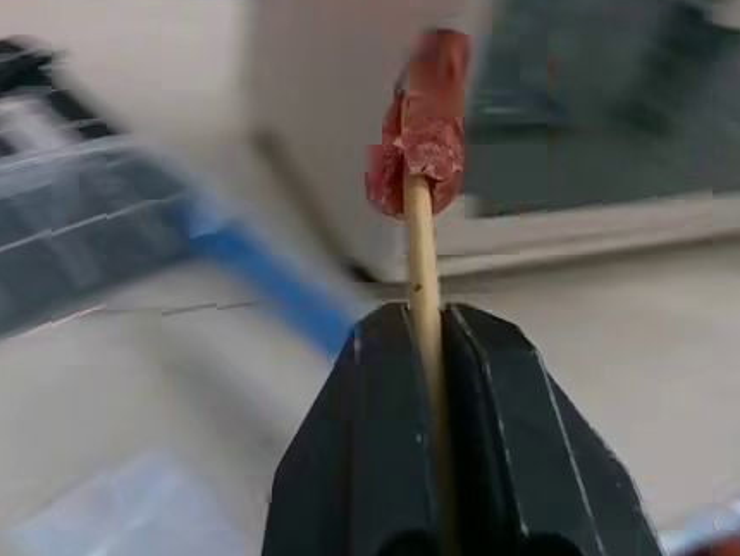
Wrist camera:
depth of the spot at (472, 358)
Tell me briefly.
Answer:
The spot at (472, 358) sits about 76 millimeters away.
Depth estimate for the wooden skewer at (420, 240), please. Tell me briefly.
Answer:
Close to 101 millimeters.
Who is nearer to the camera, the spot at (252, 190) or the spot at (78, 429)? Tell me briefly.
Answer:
The spot at (78, 429) is closer.
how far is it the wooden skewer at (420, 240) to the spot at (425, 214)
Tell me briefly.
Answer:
That's roughly 9 millimeters.
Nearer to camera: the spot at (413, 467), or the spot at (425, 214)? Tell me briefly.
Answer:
Looks like the spot at (413, 467).
